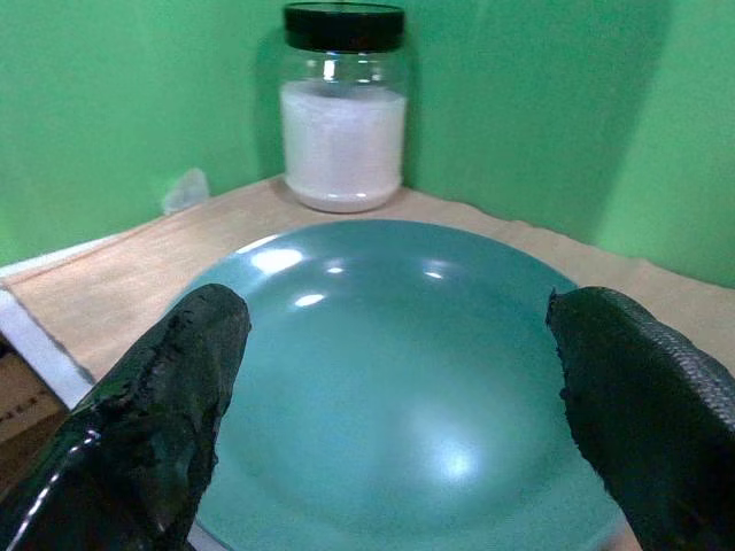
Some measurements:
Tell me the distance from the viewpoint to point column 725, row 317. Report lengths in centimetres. 28.9 cm.
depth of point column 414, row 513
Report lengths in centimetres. 16.9 cm.
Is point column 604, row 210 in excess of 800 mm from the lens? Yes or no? No.
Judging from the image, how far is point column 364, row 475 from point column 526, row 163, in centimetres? 28.1 cm.
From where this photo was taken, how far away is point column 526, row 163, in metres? 0.371 m.
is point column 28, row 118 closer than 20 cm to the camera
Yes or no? No.
